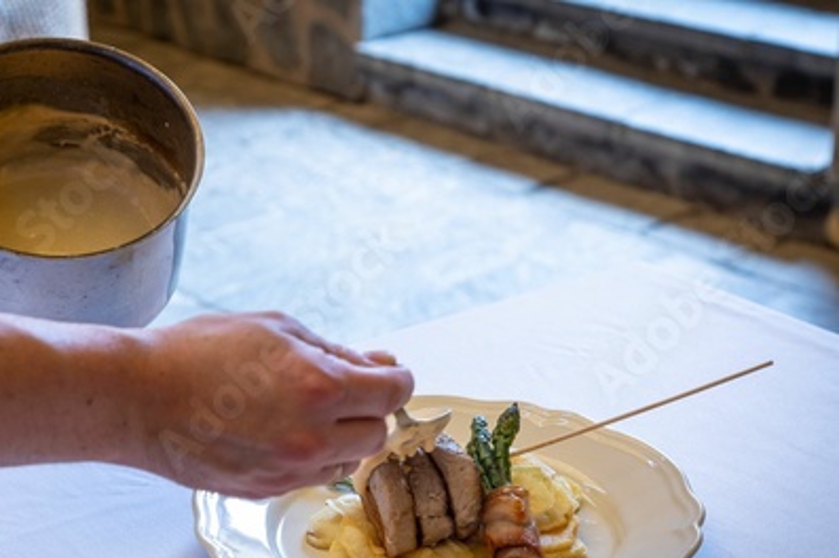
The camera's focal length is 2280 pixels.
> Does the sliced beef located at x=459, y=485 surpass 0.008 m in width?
Yes.
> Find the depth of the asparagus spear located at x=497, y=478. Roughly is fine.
Looks like 1.4 m.
